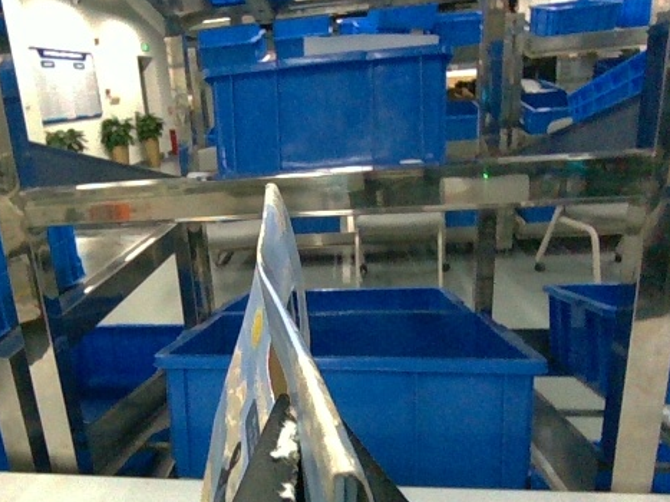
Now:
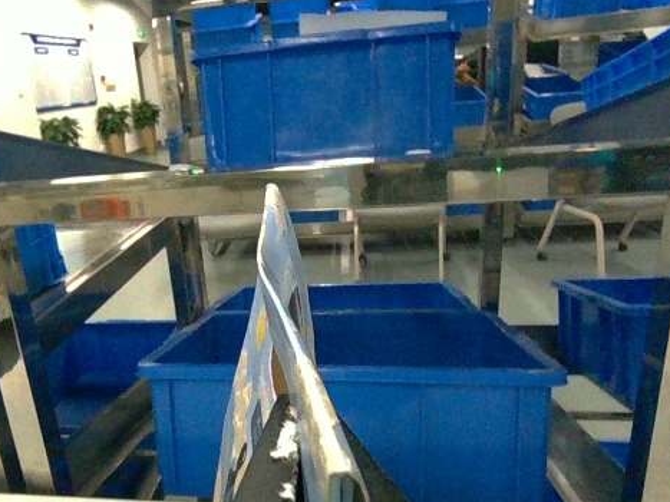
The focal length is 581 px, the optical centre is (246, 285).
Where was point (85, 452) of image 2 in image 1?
[103, 439]
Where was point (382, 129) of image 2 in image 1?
[379, 141]
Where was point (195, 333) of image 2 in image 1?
[206, 330]
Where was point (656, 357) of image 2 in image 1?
[622, 346]
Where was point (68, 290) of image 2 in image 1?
[85, 291]
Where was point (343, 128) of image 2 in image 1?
[344, 140]
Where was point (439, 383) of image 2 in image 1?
[431, 371]
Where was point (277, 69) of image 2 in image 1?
[284, 87]
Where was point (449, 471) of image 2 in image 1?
[441, 453]
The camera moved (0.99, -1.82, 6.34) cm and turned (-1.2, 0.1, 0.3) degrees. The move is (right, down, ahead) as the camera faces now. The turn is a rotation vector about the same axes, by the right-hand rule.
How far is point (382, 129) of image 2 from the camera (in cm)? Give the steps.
Match in image 1: (379, 141)
Lens distortion: small
Without the rotation = (379, 141) rotated by (1.2, -0.1, -0.3) degrees = (378, 127)
Disparity in x = 378 - 382 = -4 px, too small to triangulate
Estimated depth: about 75.7 cm
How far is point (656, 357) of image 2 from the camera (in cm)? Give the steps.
Match in image 1: (622, 346)
Lens distortion: small
Without the rotation = (622, 346) rotated by (1.2, -0.1, -0.3) degrees = (620, 332)
Disparity in x = 620 - 656 = -36 px
Pixels from centre = 620 - 246 = 374 px
Depth = (focal length * move right - pixels from centre * move ahead) / disparity = (581 * 0.99 - 374 * 6.34) / (-36) = (575.19 - 2371.16) / (-36) = -1795.97 / (-36) = 49.9 cm
